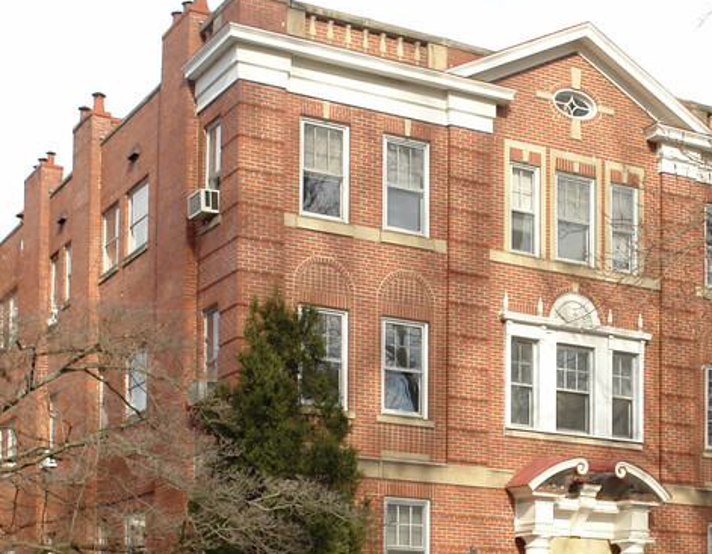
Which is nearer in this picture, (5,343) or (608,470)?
(5,343)

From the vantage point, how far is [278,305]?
81.1 ft

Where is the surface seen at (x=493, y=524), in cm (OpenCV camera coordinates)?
(253, 458, 2748)

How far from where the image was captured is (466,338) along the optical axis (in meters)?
27.8

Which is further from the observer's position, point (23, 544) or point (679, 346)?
point (679, 346)

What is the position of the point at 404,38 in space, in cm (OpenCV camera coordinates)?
(92, -444, 2826)

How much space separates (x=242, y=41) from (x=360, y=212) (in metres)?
3.65

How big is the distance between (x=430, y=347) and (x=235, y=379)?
404 centimetres

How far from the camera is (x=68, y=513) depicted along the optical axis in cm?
1965

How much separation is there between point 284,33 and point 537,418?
8602mm

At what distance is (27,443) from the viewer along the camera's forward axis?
23620mm

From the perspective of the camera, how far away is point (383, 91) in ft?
91.3

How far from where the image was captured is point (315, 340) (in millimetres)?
24887

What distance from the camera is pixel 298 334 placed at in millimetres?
24726

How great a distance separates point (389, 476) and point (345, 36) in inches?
316

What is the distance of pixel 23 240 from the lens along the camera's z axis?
40.5 m

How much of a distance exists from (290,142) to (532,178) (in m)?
5.31

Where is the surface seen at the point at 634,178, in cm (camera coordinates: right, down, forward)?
(564, -200, 3028)

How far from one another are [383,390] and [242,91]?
582 centimetres

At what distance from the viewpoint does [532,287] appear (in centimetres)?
2891

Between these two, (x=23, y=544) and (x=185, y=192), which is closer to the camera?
(x=23, y=544)
